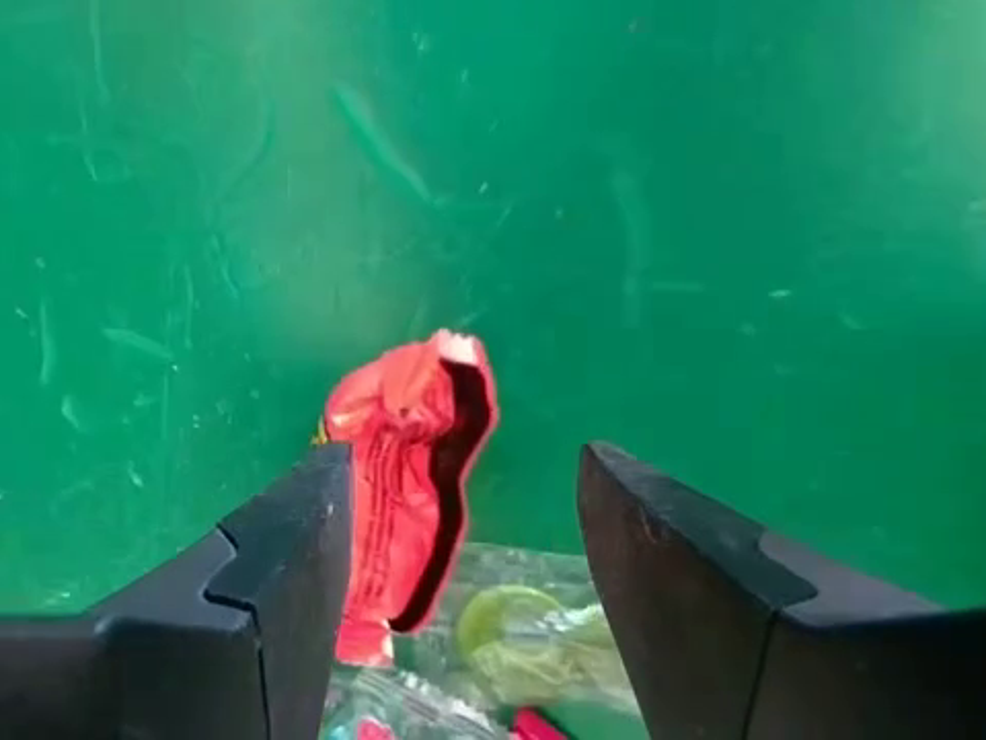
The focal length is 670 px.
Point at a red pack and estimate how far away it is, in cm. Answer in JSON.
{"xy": [411, 408], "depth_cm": 13.1}
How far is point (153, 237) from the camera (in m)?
0.157
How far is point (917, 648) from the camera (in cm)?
4.4
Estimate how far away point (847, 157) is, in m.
0.142
